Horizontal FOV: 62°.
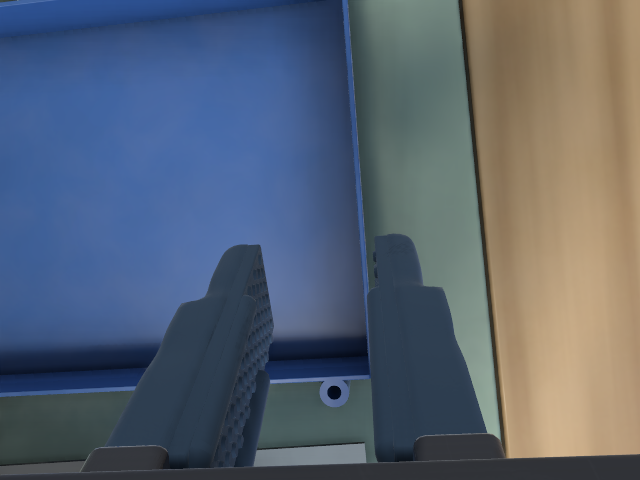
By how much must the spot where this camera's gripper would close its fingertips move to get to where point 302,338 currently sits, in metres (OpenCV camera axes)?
(-0.013, 0.056, 0.218)

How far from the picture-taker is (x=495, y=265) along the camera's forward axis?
0.36m

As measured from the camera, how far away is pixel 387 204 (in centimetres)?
36.7

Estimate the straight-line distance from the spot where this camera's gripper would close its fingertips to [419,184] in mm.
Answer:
228

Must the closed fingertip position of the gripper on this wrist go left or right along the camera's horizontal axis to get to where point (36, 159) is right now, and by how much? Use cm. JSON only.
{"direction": "left", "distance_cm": 20.5}

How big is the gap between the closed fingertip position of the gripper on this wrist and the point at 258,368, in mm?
32

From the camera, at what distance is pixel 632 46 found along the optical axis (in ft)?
1.15

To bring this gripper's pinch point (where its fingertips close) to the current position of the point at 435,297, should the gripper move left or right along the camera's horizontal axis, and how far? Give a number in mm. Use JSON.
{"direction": "right", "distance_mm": 24}

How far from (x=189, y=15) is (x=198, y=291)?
0.631 feet

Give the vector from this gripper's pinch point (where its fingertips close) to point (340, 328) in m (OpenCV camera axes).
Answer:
(0.014, 0.049, 0.215)

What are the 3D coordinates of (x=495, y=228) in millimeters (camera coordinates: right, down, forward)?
(119, -8, 361)

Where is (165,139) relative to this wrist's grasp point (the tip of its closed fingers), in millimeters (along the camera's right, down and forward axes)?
(-109, -83, 223)

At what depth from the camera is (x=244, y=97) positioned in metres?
0.37

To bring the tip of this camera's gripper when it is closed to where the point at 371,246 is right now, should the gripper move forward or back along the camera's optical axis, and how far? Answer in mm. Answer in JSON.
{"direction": "forward", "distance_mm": 216}

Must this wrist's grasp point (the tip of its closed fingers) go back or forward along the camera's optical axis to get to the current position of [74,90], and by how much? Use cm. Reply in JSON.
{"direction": "forward", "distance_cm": 22.8}

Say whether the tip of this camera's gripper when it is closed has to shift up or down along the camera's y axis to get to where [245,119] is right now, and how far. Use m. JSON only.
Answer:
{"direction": "up", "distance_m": 0.096}

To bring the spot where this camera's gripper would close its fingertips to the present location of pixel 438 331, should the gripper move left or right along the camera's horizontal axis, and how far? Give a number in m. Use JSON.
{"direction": "right", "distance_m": 0.022}

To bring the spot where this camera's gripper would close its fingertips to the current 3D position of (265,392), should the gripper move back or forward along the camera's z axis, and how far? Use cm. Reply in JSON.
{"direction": "back", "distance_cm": 2.5}

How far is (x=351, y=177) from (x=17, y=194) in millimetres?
242
